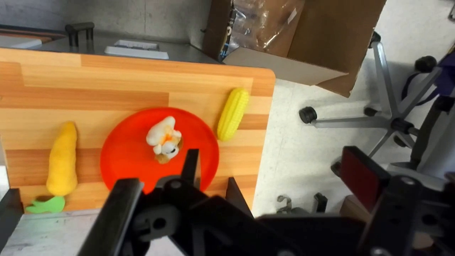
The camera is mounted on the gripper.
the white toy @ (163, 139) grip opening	4 cm.
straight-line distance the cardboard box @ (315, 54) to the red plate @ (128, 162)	70 cm.
